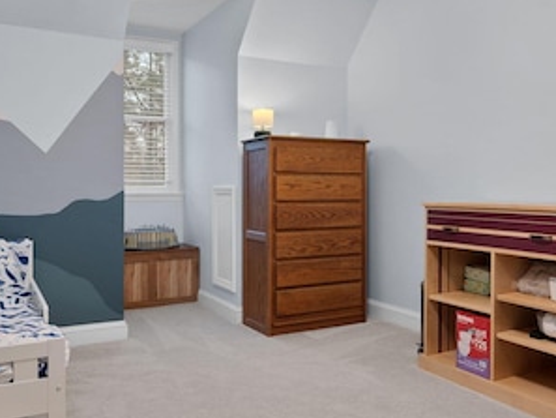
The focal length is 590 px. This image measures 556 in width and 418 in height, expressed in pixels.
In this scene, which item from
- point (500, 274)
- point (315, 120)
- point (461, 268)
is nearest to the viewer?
point (500, 274)

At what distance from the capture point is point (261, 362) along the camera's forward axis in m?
3.27

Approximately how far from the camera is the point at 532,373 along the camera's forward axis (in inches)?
107

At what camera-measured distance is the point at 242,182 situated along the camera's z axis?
4.28 metres

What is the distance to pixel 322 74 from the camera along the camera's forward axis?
454cm

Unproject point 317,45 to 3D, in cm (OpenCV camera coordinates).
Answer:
(30, -120, 440)

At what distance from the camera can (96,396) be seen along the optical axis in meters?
2.77

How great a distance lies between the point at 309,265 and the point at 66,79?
1.94 meters

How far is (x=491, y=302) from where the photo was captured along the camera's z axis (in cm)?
265

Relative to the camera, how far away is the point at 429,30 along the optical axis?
12.3 ft

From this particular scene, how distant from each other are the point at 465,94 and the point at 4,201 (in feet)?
9.22

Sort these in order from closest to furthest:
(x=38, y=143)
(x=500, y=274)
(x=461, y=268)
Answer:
(x=500, y=274) < (x=461, y=268) < (x=38, y=143)

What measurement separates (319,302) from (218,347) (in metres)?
0.78

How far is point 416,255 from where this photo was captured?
388 centimetres

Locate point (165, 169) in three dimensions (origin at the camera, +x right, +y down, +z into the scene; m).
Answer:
(-1.01, -0.35, 5.49)

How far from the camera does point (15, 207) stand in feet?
12.0

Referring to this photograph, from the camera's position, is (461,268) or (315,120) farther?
(315,120)

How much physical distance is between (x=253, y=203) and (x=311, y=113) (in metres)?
0.90

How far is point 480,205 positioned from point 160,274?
3006mm

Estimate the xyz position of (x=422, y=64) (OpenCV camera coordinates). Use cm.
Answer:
(95, -93, 382)

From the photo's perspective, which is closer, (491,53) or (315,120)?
(491,53)

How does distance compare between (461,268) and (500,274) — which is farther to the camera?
(461,268)

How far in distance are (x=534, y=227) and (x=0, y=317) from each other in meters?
2.28
